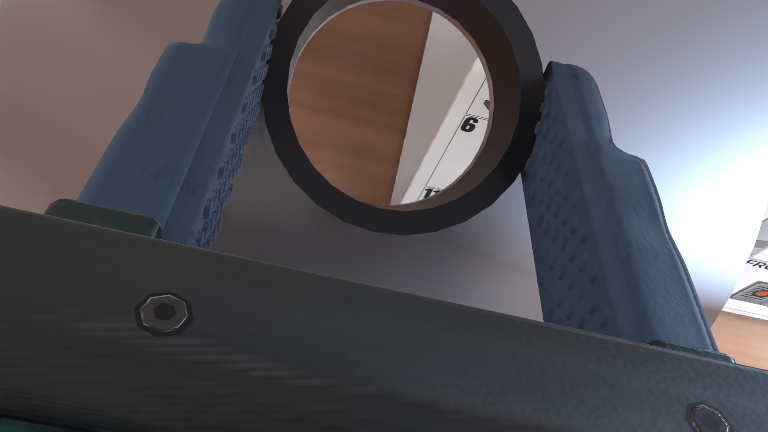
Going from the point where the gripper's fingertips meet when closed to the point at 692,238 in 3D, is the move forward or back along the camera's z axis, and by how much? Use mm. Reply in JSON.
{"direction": "forward", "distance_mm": 21}

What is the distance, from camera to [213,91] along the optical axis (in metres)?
0.107

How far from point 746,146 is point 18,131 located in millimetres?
165

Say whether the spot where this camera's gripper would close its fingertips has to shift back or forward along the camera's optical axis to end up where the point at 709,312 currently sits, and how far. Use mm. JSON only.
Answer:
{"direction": "forward", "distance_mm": 23}

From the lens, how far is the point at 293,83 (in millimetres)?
552

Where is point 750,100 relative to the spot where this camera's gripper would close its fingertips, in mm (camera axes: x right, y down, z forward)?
(82, 4, 20)

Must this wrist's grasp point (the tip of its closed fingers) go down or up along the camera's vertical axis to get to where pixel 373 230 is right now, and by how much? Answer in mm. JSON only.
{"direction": "down", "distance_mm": 34}

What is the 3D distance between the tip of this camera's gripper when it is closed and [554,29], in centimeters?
3.8

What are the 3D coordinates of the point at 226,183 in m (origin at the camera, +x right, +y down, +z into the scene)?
(-0.023, -0.005, 0.106)

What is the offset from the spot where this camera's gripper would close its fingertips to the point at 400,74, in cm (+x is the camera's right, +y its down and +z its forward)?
(0.8, -8.0, 41.2)

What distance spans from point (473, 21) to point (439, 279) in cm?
5.7

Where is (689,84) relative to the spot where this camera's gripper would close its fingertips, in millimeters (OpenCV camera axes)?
(67, 1, 18)

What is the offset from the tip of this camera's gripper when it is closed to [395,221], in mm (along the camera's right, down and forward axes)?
(-2, 32, -8)

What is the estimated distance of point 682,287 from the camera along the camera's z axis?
10.1 centimetres

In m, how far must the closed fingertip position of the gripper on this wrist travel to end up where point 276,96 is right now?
0.030

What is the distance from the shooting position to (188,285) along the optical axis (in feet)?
0.206

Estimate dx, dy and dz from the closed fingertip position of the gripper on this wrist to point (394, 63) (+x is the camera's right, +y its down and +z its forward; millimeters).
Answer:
(3, -88, 410)

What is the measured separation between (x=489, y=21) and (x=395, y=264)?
0.057 meters

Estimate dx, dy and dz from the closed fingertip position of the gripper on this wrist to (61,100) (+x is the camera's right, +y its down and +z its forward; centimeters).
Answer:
(-7.3, 0.7, 0.2)

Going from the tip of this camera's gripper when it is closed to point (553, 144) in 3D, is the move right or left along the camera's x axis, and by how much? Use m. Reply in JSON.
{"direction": "right", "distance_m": 0.027}
